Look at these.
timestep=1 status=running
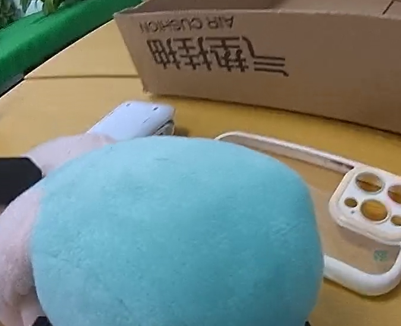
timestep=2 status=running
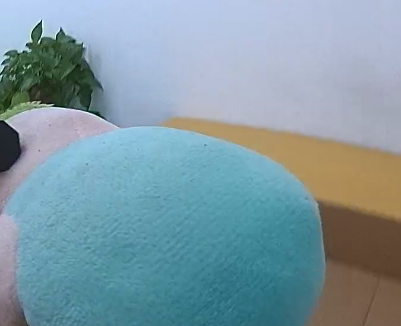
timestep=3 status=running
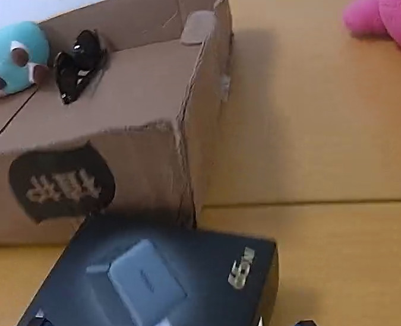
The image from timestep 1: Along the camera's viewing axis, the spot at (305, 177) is 21.6 cm out.
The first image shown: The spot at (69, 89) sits 46.3 cm from the camera.
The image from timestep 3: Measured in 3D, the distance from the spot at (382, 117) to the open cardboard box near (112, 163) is 21.4 cm.
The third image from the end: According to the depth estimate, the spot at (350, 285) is 14.7 cm from the camera.
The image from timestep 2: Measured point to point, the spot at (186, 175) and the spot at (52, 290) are 3.8 cm apart.
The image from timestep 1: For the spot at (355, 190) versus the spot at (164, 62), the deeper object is the spot at (164, 62).
